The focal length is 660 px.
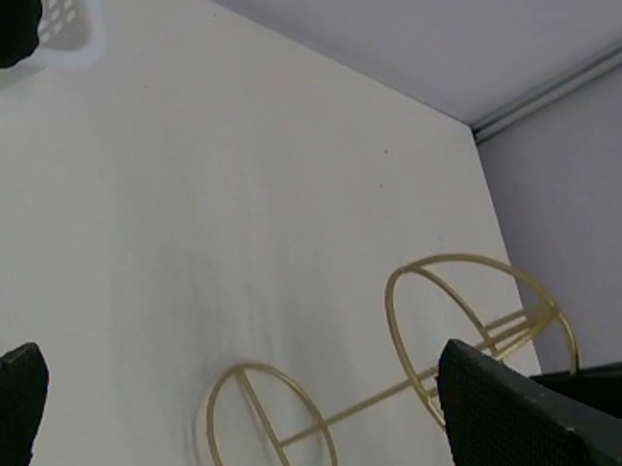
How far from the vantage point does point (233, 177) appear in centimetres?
64.3

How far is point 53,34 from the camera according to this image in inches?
17.92

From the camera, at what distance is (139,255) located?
1.723 ft

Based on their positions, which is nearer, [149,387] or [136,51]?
[149,387]

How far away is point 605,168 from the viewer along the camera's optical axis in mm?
1012

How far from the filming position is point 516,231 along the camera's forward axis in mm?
1090

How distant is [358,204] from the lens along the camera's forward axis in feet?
2.56

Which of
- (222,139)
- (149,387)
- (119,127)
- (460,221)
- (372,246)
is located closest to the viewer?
(149,387)

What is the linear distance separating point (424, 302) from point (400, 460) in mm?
208

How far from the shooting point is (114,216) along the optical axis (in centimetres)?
52.1

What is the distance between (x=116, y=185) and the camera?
53.4cm

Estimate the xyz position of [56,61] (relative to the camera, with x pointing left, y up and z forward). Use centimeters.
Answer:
(16.0, 10.8, 41.0)

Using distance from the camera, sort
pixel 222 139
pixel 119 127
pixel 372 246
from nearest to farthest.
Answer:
pixel 119 127
pixel 222 139
pixel 372 246

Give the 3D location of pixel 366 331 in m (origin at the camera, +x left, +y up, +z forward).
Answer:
(-0.057, -0.104, 0.700)

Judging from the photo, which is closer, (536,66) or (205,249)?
(205,249)

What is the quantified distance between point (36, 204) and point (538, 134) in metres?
0.84

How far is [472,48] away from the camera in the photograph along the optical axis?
3.076 ft

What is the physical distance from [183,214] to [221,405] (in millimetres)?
169

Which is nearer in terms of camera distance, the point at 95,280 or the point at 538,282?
the point at 95,280

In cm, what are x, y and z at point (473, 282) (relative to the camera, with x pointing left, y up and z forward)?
(-21.6, -6.7, 91.2)

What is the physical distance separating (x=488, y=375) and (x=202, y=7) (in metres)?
0.66

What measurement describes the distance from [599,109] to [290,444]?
741 mm

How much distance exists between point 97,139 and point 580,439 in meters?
0.51
